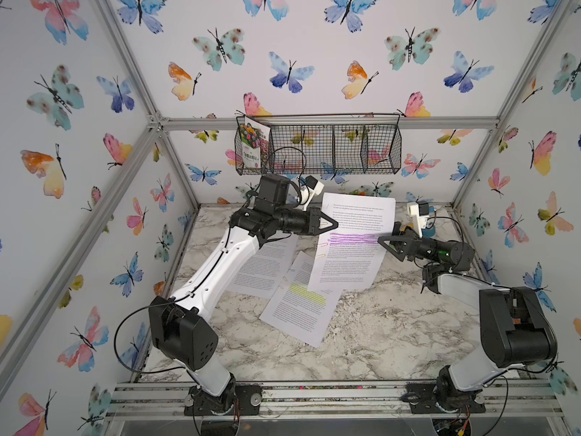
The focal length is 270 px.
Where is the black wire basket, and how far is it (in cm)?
(345, 143), 98.6 cm
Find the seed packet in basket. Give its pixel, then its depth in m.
(253, 135), 0.896 m
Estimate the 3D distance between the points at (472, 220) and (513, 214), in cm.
23.3
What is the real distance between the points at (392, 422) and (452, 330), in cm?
34.0
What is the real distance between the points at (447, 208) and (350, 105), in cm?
67.1
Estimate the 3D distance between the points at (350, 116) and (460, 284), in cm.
65.3
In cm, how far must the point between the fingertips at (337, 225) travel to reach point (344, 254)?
8.9
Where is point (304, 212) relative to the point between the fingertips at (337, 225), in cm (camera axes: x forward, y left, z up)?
-5.3, 8.4, 3.0
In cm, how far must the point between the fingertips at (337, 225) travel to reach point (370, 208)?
10.5
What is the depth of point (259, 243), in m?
0.562
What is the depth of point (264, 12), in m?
0.734
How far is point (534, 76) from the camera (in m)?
0.819
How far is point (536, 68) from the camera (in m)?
0.803
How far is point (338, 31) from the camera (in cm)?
76.2
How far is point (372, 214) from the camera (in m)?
0.739
